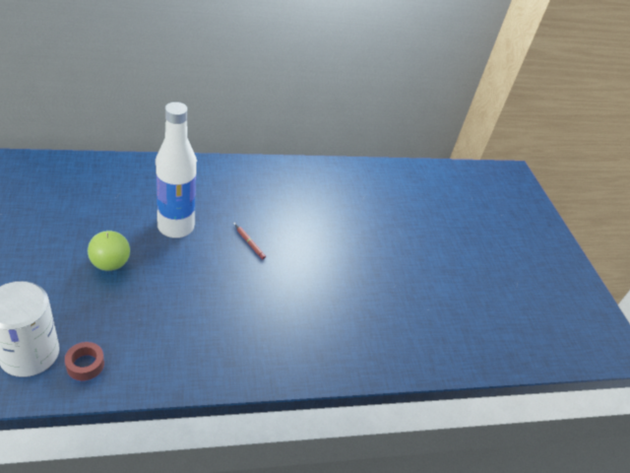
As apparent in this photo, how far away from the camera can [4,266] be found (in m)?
0.908

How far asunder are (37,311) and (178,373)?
201 mm

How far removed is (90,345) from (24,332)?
0.346ft

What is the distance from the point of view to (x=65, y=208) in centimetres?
101.3

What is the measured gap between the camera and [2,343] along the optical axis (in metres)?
0.733

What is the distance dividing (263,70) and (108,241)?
64.8 cm

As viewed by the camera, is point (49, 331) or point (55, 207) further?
point (55, 207)

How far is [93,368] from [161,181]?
0.969 feet

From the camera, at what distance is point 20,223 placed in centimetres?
97.4

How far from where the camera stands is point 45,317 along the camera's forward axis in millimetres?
745

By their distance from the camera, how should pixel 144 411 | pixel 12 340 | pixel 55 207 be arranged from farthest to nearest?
pixel 55 207 > pixel 144 411 > pixel 12 340

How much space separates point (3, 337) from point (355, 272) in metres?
0.531

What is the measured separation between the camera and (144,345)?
850mm

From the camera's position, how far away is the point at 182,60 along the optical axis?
1337mm

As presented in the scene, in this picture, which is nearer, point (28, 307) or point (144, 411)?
point (28, 307)

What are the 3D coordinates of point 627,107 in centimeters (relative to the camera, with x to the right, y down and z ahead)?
(74.9, -30.8, 147.5)

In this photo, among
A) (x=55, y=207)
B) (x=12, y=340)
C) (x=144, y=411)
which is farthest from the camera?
(x=55, y=207)

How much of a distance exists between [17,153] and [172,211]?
352mm

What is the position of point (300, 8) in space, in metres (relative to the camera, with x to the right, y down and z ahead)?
(-0.031, -0.485, 1.298)

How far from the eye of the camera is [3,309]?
2.381 feet

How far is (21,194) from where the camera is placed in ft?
3.343

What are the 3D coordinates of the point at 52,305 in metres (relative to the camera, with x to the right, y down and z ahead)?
(-0.377, 0.100, 0.872)

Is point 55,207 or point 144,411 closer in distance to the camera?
point 144,411
